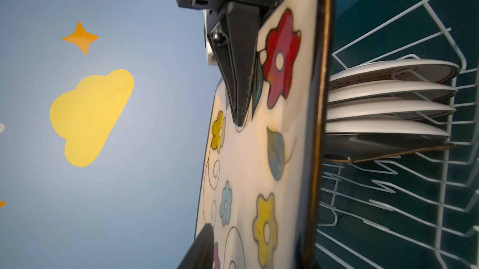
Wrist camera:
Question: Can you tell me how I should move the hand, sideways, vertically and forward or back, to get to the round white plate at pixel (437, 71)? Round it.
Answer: 0.24 m right / 0.05 m up / 0.16 m forward

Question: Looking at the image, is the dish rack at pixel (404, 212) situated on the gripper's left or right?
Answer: right

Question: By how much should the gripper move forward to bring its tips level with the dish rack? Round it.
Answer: 0.11 m

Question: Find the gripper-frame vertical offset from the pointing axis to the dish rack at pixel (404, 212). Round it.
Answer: 0.12 m down

